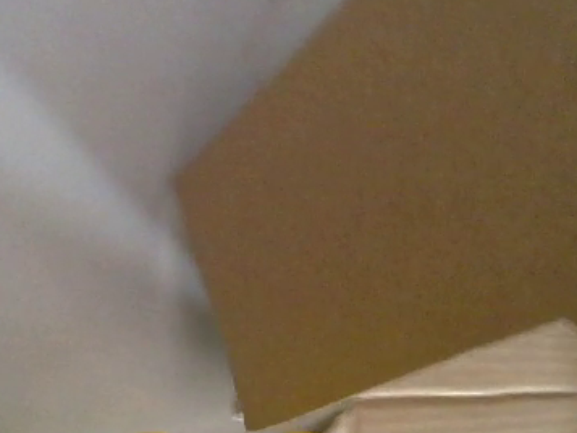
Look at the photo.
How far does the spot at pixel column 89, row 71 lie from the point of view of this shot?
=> 106 mm
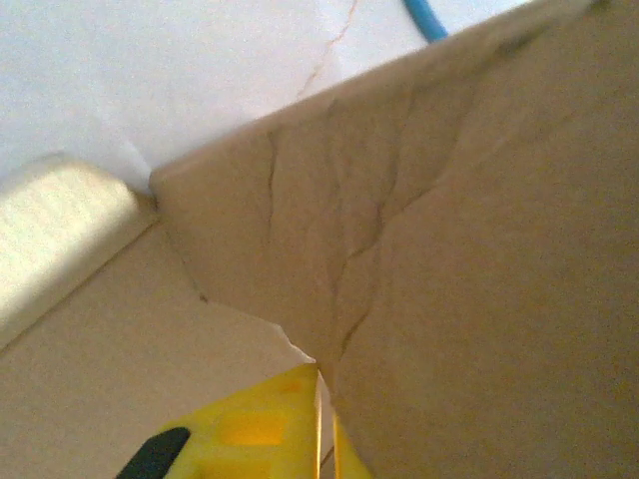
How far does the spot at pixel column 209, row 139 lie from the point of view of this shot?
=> 150 mm
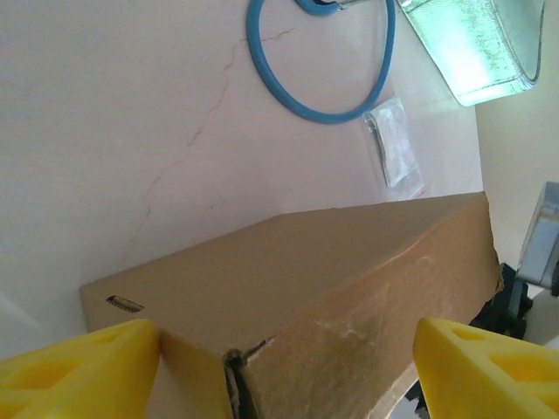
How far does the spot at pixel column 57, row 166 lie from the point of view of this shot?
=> 177 mm
